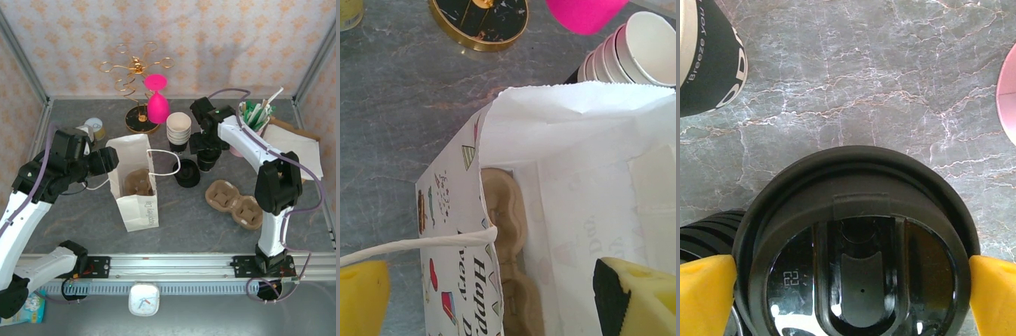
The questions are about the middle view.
So how far away from us is the spot at <643, 47> in this picture? [cm] Answer: 33.8 cm
what is distance of the spot at <448, 23> to the camera
[cm] Answer: 40.5 cm
I want to know how far the spot at <461, 313> is from the camera. [cm] Answer: 19.6 cm
How far into the scene is the spot at <671, 199>, counting from the camera? [cm] Answer: 18.2 cm
